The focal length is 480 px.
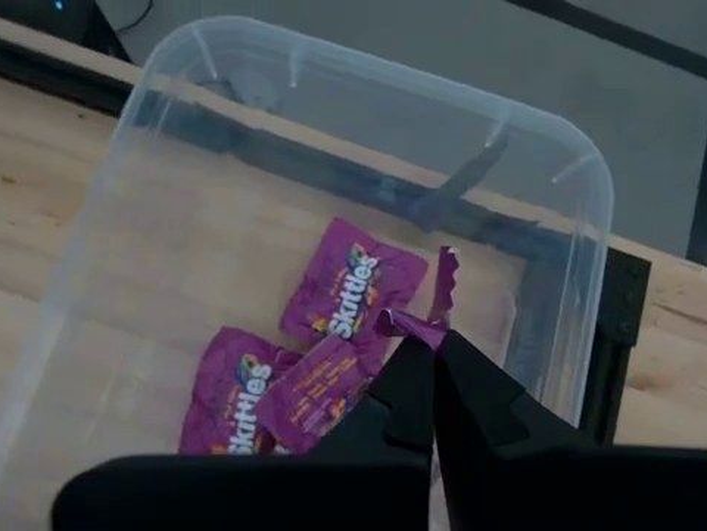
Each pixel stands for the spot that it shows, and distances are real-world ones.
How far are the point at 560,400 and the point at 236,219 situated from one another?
231mm

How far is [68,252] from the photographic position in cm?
16.6

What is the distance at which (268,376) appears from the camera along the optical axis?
0.292 meters

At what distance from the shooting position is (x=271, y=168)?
0.333m

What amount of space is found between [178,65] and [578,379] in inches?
7.47

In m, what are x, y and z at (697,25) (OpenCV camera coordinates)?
(1.045, -0.727, 1.409)

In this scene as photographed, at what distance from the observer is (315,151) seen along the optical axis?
1.073 ft

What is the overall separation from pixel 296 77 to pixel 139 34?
1314mm

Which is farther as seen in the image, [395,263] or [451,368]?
[395,263]

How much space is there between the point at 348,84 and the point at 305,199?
0.143 metres

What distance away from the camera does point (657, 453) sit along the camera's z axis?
3.5 cm

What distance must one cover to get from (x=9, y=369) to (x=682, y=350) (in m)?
0.443

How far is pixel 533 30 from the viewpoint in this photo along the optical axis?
53.46 inches

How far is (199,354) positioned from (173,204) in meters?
0.101

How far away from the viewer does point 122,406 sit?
0.297m

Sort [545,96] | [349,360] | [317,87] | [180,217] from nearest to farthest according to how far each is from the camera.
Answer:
[317,87], [349,360], [180,217], [545,96]

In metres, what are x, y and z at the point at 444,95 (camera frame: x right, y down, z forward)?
(0.036, -0.068, 0.191)

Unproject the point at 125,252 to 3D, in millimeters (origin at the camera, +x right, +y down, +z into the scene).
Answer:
(-147, -8, 316)

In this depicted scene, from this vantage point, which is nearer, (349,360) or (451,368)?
(451,368)

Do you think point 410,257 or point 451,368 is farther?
point 410,257

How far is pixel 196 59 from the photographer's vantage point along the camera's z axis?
18.8 centimetres

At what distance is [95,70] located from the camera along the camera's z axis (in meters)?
0.330

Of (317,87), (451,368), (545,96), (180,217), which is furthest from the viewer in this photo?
(545,96)
